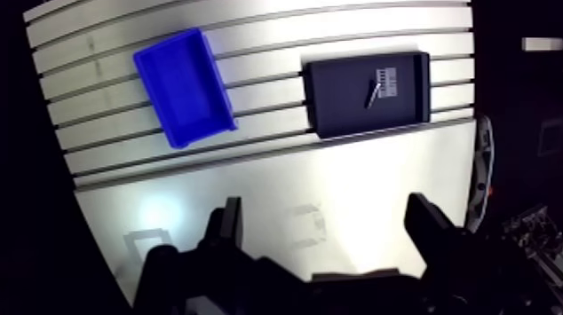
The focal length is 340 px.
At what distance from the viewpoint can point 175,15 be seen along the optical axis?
481 millimetres

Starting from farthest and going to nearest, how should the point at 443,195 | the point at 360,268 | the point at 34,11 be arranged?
the point at 360,268 > the point at 443,195 > the point at 34,11

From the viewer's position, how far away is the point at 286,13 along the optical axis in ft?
1.66

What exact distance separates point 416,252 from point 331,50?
48.2 cm

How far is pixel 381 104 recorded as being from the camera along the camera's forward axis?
0.57m

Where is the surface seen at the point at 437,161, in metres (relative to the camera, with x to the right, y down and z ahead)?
(0.307, 0.006, 0.622)

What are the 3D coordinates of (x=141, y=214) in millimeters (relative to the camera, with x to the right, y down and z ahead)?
(-261, 106, 594)

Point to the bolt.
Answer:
(371, 94)

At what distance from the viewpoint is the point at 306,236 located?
65.2 cm

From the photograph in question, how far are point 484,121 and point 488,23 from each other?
49.66 inches

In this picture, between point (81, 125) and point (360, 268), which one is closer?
point (81, 125)

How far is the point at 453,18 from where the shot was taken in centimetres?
52.6

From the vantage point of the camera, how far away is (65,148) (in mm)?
536

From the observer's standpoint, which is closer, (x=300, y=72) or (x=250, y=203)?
(x=300, y=72)

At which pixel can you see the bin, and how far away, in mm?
[183, 90], 526 mm

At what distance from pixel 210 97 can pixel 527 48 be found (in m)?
1.92

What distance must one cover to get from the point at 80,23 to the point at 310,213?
53.4cm

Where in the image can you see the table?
(352, 185)

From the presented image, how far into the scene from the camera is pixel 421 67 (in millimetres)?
533

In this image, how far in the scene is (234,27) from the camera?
500mm

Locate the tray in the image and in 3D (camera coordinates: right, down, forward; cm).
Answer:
(335, 118), at (9.1, -6.6, 56.9)
